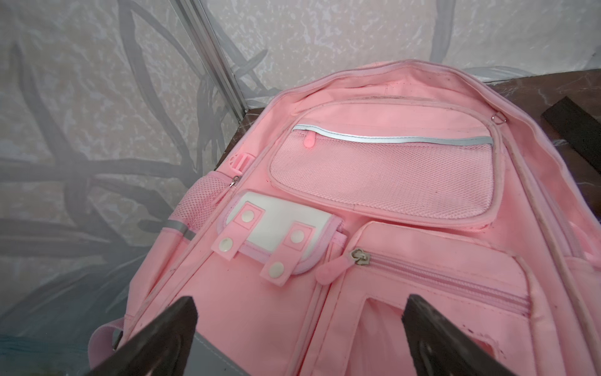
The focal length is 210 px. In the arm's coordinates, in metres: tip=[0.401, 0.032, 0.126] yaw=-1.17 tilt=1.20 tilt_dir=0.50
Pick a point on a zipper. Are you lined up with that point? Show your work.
Zipper: pixel (428, 277)
Spot straight below the gripper: (321, 330)
Error right in the image ~ 0.074 m
Error up in the image ~ 0.025 m
Image right, in the arm's axes = (cos(yaw), sin(yaw)) = (cos(-1.17), sin(-1.17)) = (0.390, -0.921)
Image up, in the arm's axes = (-sin(yaw), cos(yaw)) = (0.921, 0.390)
Move = error right * image right + error up * image up = 0.074 * (0.390, -0.921) + 0.025 * (0.921, 0.390) = (0.052, -0.058) m
Goal = tip + move = (0.401, 0.032) + (0.052, -0.058) = (0.453, -0.026) m
Length of the move = sqrt(0.052**2 + (-0.058)**2) = 0.078 m
Lined up (within 0.02 m)? 0.078 >= 0.02, so no
